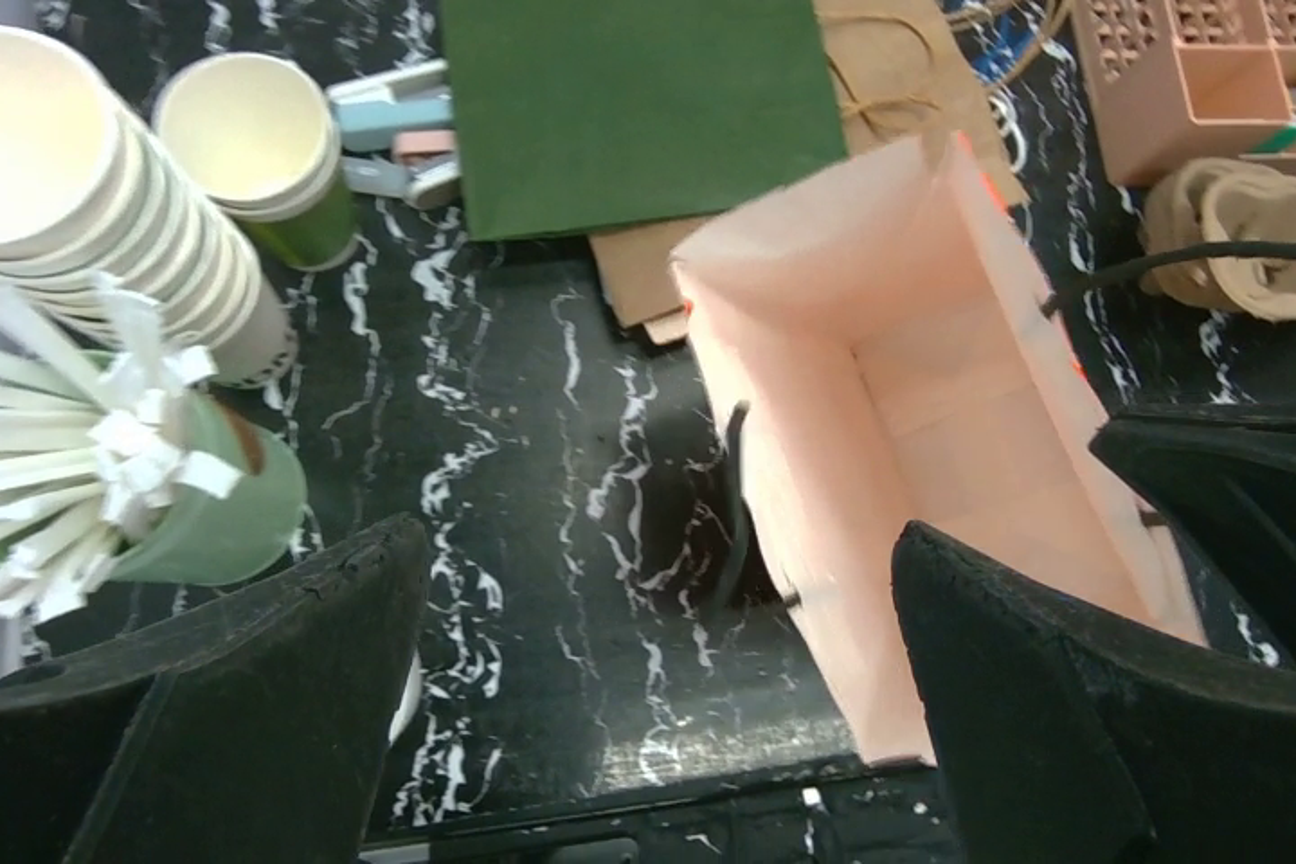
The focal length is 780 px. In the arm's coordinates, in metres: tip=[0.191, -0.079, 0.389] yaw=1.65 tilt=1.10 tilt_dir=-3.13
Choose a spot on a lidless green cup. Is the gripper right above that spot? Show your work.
Lidless green cup: at (247, 130)
Spot straight below the gripper: (583, 587)
Offset right in the image ≈ -0.193 m
Offset up in the image ≈ 0.235 m
Image right, in the arm's axes = (cos(yaw), sin(yaw)) = (cos(1.65), sin(1.65)) = (-0.079, 0.997)
Image up, in the arm's axes = (-sin(yaw), cos(yaw)) = (-0.997, -0.079)
Move = offset right × image right + offset up × image up = -0.193 × (-0.079, 0.997) + 0.235 × (-0.997, -0.079) = (-0.219, -0.211) m
Goal = tip + move = (0.191, -0.079) + (-0.219, -0.211) = (-0.028, -0.290) m
Length of the move = √((-0.219)² + (-0.211)²) = 0.304 m
Lined up (within 0.02 m)? 0.304 ≥ 0.02, so no
